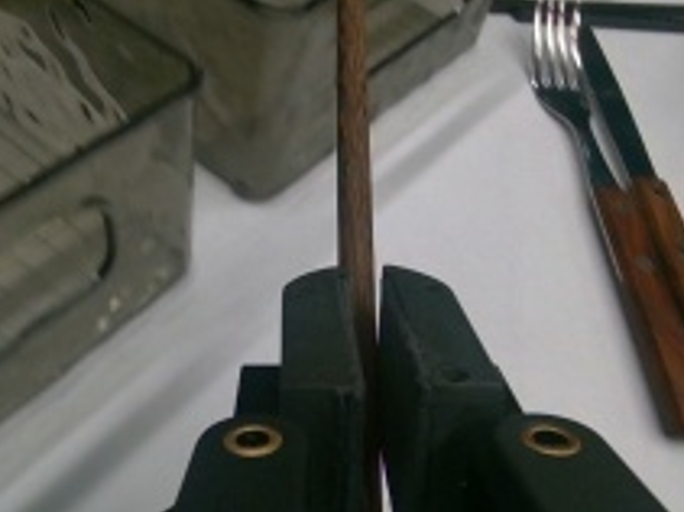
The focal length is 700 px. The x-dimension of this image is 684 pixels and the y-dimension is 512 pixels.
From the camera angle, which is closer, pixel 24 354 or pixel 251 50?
pixel 24 354

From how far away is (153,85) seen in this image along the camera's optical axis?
7.09 inches

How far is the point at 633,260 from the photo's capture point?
246mm

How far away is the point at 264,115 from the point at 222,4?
35mm

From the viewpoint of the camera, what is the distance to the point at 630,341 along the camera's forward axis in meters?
0.237

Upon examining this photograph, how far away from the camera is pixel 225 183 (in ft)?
0.815

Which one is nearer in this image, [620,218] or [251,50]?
[251,50]

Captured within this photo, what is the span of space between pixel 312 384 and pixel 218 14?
14.7 cm

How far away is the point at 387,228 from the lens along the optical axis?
0.249 m

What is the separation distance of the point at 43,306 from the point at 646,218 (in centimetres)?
20.8

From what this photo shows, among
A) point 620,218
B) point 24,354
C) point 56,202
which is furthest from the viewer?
point 620,218

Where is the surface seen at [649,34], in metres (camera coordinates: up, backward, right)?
(0.109, -0.359, 0.151)

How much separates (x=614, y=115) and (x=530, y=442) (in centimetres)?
26.1

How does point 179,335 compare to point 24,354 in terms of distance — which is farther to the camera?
point 179,335

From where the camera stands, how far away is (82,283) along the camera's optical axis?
174mm

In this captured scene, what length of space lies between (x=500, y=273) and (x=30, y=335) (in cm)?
15.3

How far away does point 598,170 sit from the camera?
0.279 metres

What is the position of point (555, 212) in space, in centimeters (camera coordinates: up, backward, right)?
(1.6, -26.9, 7.9)

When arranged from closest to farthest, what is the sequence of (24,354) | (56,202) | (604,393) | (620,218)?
(56,202)
(24,354)
(604,393)
(620,218)

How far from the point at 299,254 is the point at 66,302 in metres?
0.084

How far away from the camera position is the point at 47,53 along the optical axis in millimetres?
206

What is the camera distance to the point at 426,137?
28.1 cm

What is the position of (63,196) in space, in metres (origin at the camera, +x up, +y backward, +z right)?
(0.013, -0.147, -0.060)
